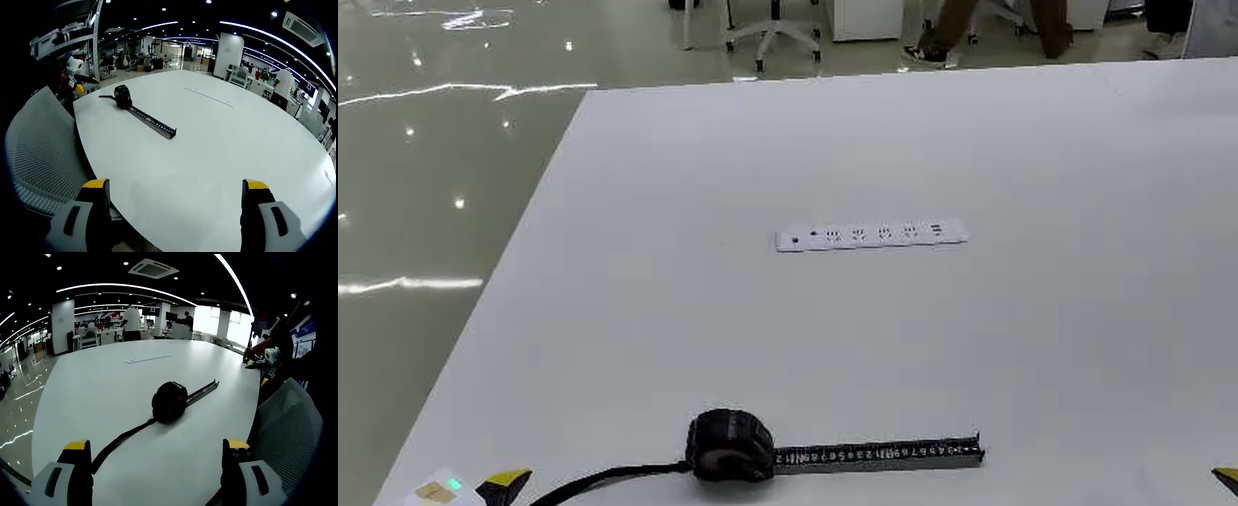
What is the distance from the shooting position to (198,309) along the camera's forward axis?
5.231 meters

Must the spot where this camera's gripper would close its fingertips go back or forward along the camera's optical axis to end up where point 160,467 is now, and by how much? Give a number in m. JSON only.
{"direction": "forward", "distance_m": 0.044}

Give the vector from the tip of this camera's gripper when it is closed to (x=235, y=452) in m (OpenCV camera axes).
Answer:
(0.059, -0.002, -0.048)

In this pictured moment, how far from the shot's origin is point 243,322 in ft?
11.790

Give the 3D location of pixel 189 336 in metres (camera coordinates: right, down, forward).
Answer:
(0.546, -0.996, 1.984)

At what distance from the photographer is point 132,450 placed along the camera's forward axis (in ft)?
0.599

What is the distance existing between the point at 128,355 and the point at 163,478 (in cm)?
63.5

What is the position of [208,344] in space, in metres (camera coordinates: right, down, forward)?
(0.685, -0.635, 1.467)

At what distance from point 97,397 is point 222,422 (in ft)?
1.194

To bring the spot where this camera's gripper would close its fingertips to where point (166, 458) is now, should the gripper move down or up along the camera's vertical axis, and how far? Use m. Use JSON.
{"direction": "down", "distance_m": 0.072}

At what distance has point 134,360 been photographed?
574 mm

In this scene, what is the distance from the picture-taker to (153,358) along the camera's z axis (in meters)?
0.623

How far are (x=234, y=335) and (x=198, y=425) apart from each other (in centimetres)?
599.4

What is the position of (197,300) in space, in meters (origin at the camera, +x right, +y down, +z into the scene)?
(1.967, -4.864, 4.602)

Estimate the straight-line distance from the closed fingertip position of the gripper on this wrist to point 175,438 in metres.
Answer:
0.114

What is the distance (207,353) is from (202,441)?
86.7cm

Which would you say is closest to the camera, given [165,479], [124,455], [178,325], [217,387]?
[165,479]

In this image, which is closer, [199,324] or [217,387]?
[217,387]

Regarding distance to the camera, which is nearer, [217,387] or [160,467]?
[160,467]

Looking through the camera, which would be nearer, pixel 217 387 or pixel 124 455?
pixel 124 455

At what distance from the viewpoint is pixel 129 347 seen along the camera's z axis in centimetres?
82.6

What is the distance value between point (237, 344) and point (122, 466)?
232.74 inches

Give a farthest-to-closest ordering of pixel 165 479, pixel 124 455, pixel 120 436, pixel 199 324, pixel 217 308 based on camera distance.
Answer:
pixel 199 324
pixel 217 308
pixel 120 436
pixel 124 455
pixel 165 479

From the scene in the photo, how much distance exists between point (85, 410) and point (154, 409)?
19.2 centimetres

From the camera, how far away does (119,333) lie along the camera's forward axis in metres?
3.473

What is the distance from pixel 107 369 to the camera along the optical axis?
0.459m

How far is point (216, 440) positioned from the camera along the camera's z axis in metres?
0.211
